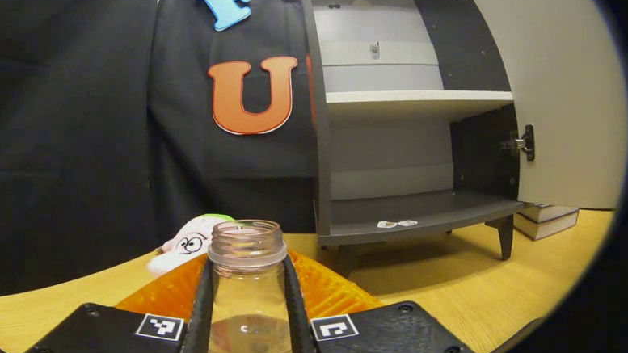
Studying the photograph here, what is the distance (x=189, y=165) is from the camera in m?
0.777

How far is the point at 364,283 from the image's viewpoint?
425 millimetres

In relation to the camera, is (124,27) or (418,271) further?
(124,27)

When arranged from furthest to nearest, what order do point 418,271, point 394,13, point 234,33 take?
point 234,33, point 394,13, point 418,271

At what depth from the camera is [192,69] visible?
2.458ft

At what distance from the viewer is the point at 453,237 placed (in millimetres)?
562

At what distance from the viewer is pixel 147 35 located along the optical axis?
26.09 inches

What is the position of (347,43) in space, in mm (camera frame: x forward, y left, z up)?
(557, -99, 362)

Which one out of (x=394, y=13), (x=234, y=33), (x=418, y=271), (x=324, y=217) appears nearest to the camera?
(x=324, y=217)

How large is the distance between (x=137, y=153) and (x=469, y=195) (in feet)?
3.045

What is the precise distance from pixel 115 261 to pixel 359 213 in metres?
0.771

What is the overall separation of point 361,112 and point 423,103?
10.0 centimetres

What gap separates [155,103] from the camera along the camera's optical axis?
728 millimetres

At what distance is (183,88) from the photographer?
74.5 cm

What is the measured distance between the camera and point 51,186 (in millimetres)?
439

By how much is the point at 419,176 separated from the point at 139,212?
842 mm

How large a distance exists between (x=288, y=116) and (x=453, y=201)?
1.735 ft

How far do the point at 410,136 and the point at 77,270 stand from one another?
3.415 ft

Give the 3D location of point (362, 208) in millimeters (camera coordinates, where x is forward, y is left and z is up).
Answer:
(490, -94, -70)

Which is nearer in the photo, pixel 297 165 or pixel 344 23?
pixel 344 23

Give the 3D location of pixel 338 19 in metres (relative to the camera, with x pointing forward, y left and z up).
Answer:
(0.555, -0.087, 0.448)

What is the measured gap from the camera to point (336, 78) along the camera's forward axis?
56.7cm

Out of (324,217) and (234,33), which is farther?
(234,33)
